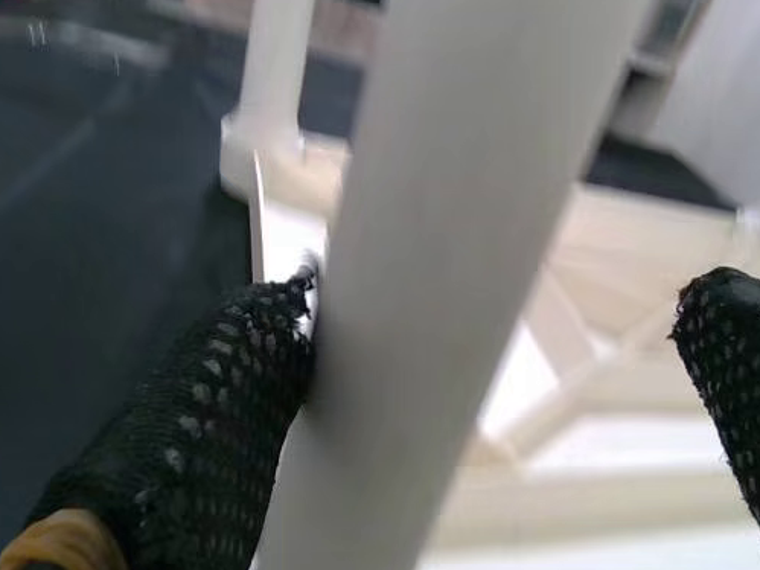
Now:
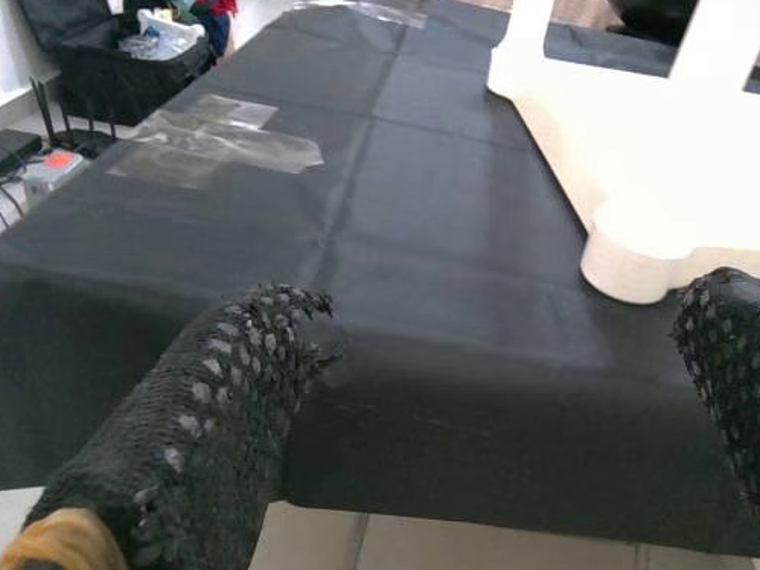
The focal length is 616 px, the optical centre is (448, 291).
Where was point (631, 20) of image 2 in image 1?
hidden
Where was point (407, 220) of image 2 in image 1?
out of view
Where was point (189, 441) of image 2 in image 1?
on the gripper
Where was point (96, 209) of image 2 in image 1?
out of view
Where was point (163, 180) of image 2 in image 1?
out of view
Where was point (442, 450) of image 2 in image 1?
out of view
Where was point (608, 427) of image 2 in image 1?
out of view
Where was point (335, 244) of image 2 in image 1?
out of view
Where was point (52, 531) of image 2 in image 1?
on the gripper
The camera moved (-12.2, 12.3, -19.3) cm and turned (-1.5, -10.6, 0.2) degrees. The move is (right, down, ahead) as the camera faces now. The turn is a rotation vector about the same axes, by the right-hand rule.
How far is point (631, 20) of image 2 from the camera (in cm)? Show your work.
Match in image 1: hidden, so can't triangulate
Depth by eye ≈ 112.5 cm
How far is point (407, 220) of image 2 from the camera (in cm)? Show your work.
Match in image 1: out of view, so can't triangulate
Depth by eye ≈ 37.6 cm
